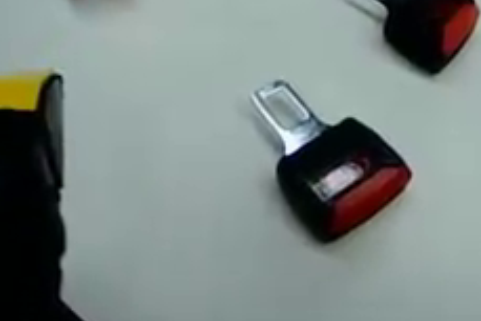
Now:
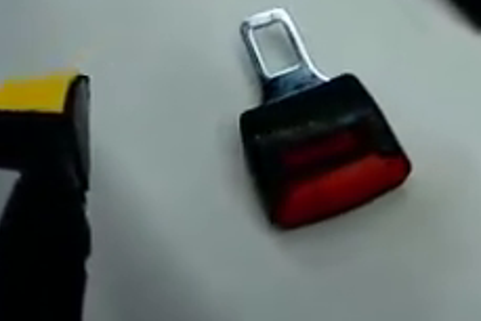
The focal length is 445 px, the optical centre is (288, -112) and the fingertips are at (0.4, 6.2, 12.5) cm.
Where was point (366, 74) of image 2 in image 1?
[361, 116]
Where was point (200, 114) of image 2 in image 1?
[229, 166]
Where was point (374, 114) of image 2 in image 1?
[379, 143]
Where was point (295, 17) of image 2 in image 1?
[293, 84]
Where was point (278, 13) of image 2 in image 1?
[280, 83]
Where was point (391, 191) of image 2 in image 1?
[398, 197]
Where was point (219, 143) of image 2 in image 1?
[255, 187]
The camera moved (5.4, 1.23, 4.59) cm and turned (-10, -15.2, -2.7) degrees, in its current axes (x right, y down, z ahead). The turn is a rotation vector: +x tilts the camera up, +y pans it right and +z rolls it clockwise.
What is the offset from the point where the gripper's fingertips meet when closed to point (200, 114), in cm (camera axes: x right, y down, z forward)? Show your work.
Match in image 1: (229, 166)
Lens distortion: noticeable, but triangulation still works here
Corrected for the turn = (229, 166) rotated by (10, 15.2, 2.7) degrees = (338, 67)
Shift in x = 338 − 200 = 138 px
Pixels from centre = 338 − 288 = 50 px
Depth = (focal length × move right − pixels from centre × move ahead) / shift = (445 × 5.4 − 50 × 4.59) / 138 = (2403 − 229.5) / 138 = 2173.5 / 138 = 15.8 cm
Right of the camera ≈ -3.5 cm
Down from the camera ≈ 9.0 cm
Offset = (right, down, depth) − fingertips = (-3.5, 9.0, 15.8) − (0.4, 6.2, 12.5) = (-3.9, 2.8, 3.3) cm
Between the fingers? no
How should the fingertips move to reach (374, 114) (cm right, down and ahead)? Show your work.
Match in image 1: (379, 143)
Lens distortion: noticeable, but triangulation still works here
Corrected for the turn = (379, 143) rotated by (10, 15.2, 2.7) degrees = (488, 72)
Shift in x = 488 − 374 = 114 px
Pixels from centre = 488 − 288 = 200 px
Depth = (focal length × move right − pixels from centre × move ahead) / shift = (445 × 5.4 − 200 × 4.59) / 114 = (2403 − 918) / 114 = 1485 / 114 = 13.0 cm
Right of the camera ≈ 2.8 cm
Down from the camera ≈ 7.4 cm
Offset = (right, down, depth) − fingertips = (2.8, 7.4, 13.0) − (0.4, 6.2, 12.5) = (2.4, 1.2, 0.5) cm
Between the fingers? maybe
